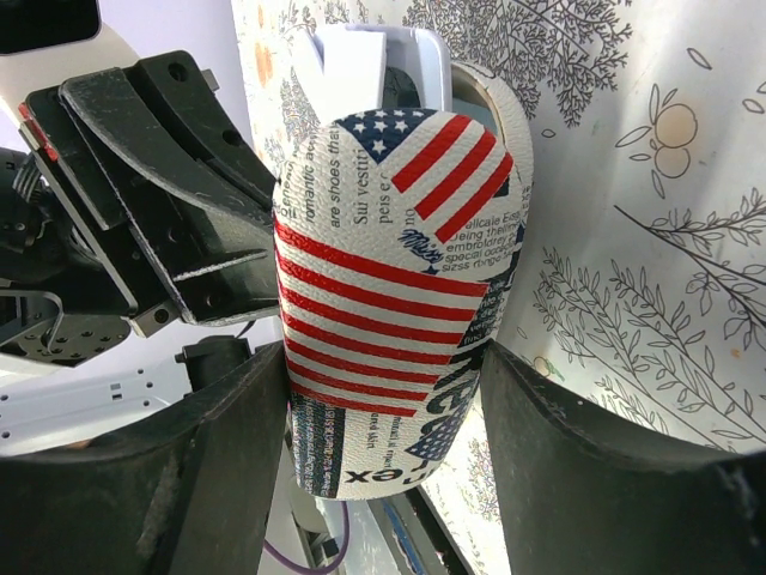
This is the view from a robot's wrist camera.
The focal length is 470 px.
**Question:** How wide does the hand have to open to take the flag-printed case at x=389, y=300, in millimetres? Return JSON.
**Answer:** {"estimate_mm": 58}

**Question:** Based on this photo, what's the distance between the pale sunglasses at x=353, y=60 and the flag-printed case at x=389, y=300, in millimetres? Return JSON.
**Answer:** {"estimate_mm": 64}

